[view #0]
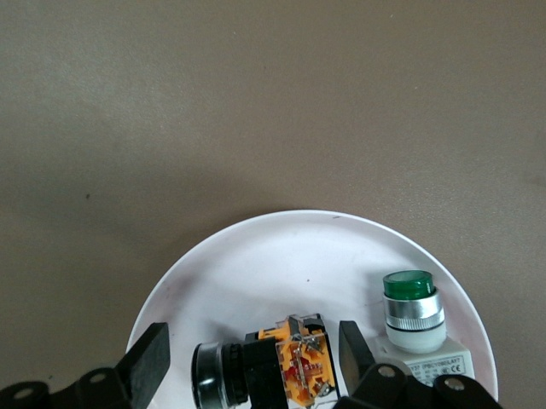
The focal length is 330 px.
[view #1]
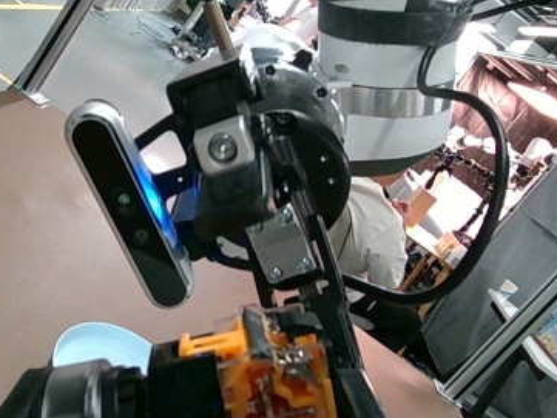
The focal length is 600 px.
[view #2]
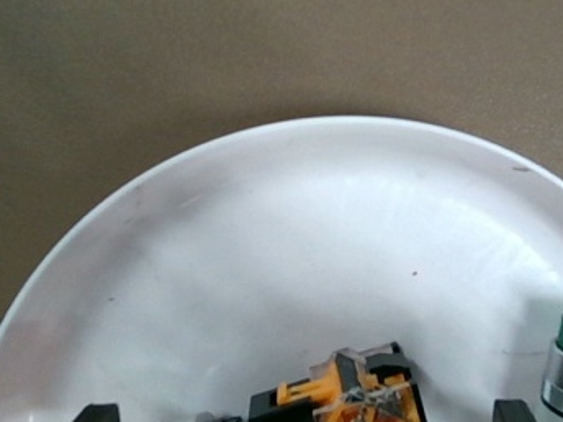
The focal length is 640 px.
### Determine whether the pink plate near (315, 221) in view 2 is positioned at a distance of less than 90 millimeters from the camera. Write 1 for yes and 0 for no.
0

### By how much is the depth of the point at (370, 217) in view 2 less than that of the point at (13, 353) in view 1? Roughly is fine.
487 millimeters

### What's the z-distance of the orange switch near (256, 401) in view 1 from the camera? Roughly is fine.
approximately 121 millimeters

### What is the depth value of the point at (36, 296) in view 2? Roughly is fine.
approximately 156 millimeters

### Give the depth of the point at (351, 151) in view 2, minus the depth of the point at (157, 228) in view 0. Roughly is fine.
-25 millimeters

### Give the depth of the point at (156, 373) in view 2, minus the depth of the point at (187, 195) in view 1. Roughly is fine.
-126 millimeters

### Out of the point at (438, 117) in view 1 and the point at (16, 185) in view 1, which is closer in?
the point at (438, 117) in view 1

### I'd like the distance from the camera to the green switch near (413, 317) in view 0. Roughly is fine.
approximately 152 millimeters

